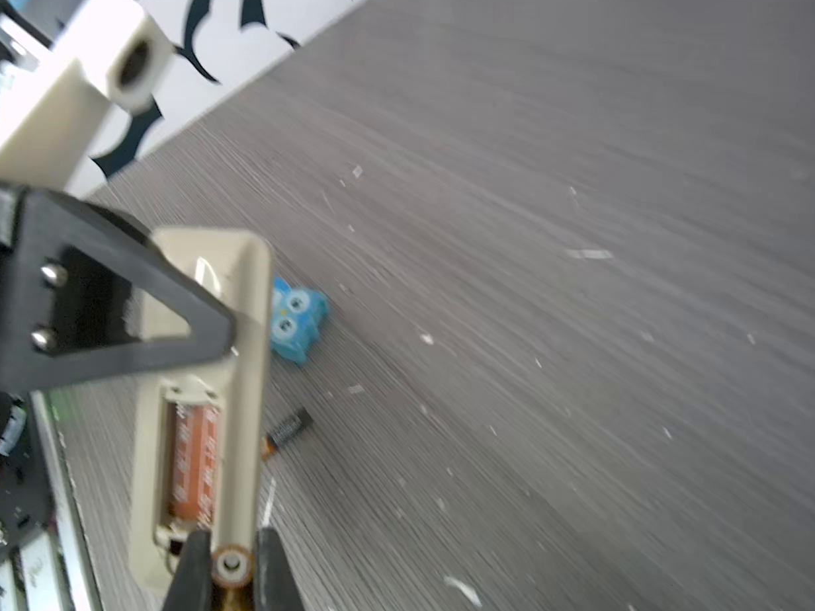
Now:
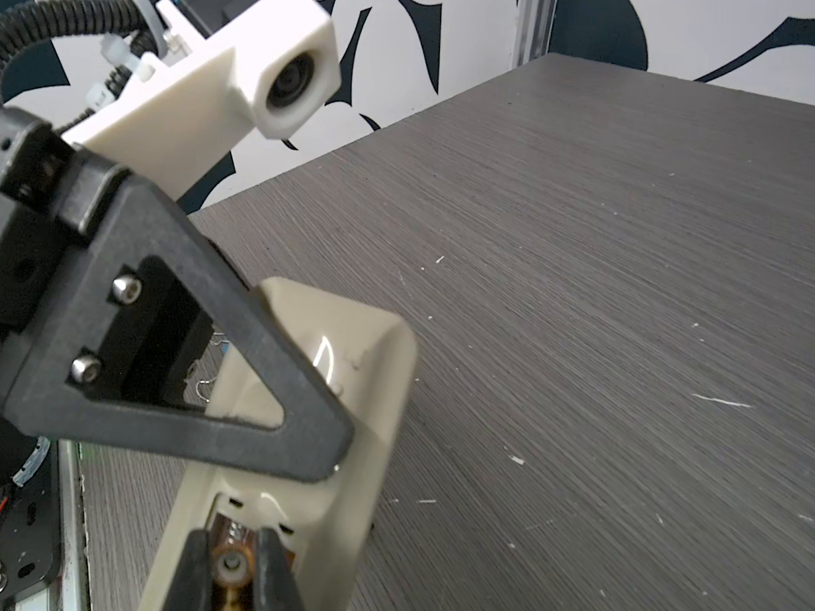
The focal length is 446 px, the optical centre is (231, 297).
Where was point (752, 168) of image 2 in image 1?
[627, 31]
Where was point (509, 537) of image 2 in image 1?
[421, 403]
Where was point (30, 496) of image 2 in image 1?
[15, 462]
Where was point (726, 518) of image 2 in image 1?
[587, 350]
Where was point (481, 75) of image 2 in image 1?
out of view
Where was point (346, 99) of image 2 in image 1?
[260, 20]
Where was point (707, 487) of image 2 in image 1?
[574, 328]
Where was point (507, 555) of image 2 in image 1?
[420, 418]
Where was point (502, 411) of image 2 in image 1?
[414, 300]
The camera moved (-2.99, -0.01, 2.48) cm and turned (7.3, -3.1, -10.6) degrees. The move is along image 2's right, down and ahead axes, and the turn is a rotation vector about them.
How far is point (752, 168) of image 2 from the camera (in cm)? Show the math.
Same point in image 1: (627, 31)
Lens distortion: small, but non-square pixels can throw off triangulation
Depth: about 37.0 cm
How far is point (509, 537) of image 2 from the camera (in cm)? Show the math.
Same point in image 1: (421, 403)
Lens distortion: small, but non-square pixels can throw off triangulation
Depth: about 23.1 cm
